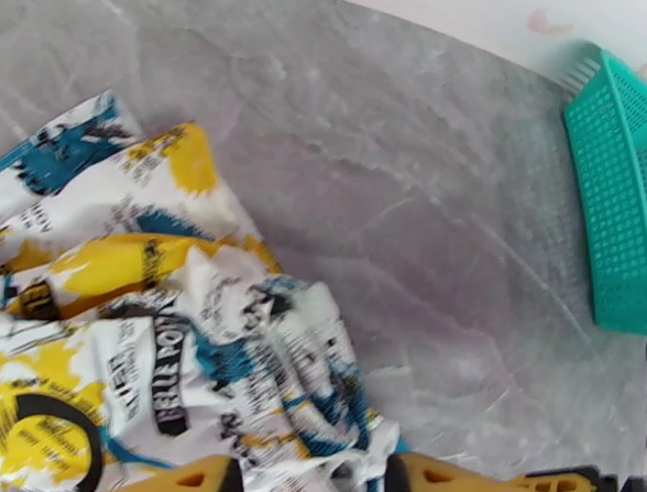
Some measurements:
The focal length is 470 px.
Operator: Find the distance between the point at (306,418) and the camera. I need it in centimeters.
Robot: 24.0 cm.
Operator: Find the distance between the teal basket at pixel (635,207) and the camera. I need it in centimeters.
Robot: 39.8 cm.
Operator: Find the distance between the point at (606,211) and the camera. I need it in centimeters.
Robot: 44.3 cm.
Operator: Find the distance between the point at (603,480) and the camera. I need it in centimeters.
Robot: 15.8 cm.
